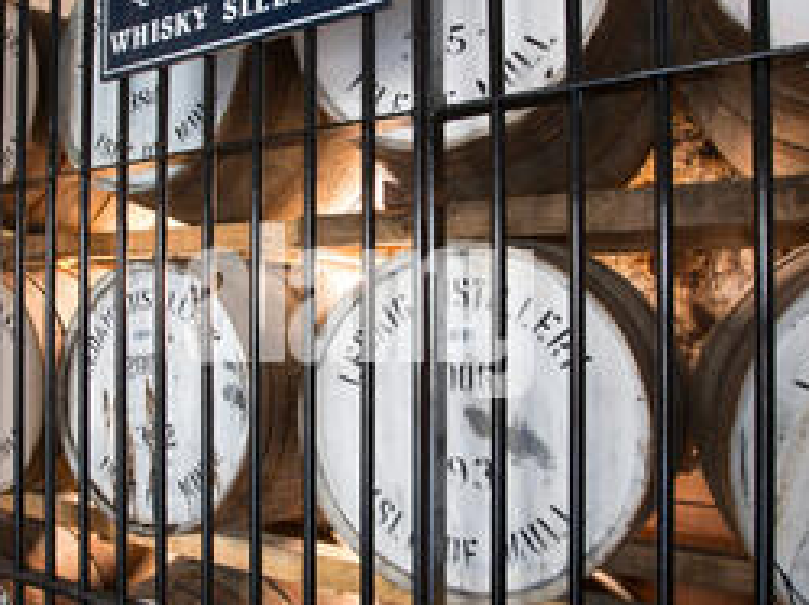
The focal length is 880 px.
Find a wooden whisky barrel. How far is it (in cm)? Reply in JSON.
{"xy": [474, 418], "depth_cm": 140.4}
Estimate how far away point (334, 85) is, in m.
1.538
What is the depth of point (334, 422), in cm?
153.8
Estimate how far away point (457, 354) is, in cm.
137.2
